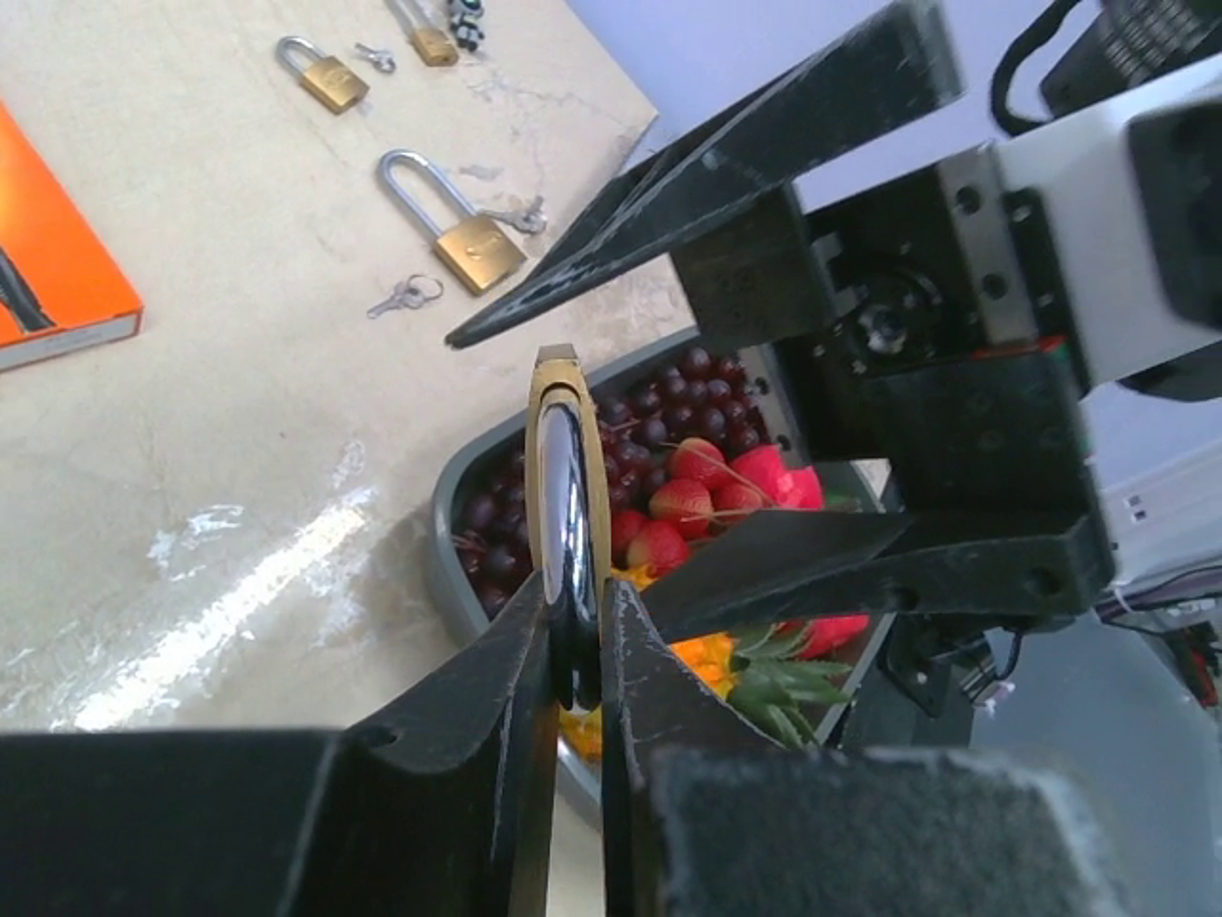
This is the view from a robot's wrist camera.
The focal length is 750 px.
Operator: Can you tell how far the padlock at (482,256) is from the camera?
Robot: 513 millimeters
Operator: how long the padlock at (482,256) in real life
Robot: 118 millimeters
